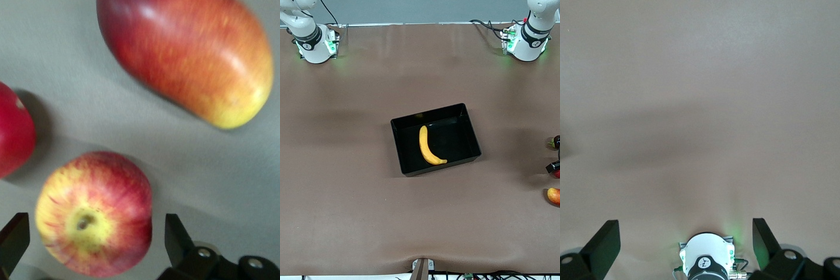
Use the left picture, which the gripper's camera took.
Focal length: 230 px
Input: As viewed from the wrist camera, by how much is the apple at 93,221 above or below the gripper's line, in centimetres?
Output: 2.0cm up
